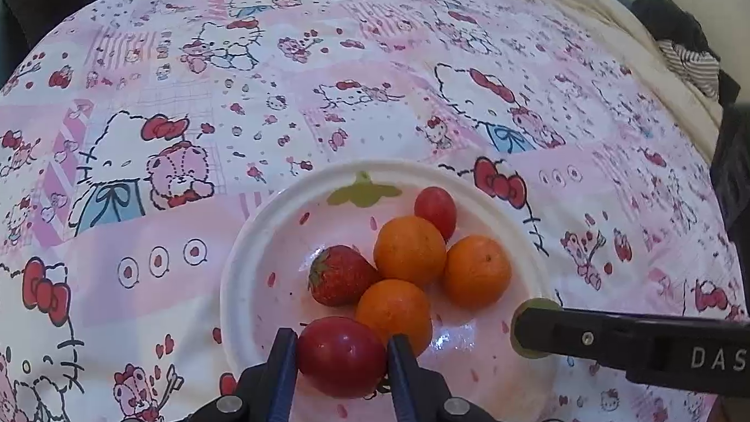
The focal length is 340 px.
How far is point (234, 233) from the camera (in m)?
0.189
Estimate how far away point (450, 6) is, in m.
0.424
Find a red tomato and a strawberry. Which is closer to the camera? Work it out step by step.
Red tomato: at (343, 358), depth ≈ 10.9 cm
Strawberry: at (340, 274), depth ≈ 17.3 cm
Depths: 10.9 < 17.3
Closer to the camera: red tomato
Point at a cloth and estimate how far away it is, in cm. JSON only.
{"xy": [540, 97], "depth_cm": 31.3}
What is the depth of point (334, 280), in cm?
17.3
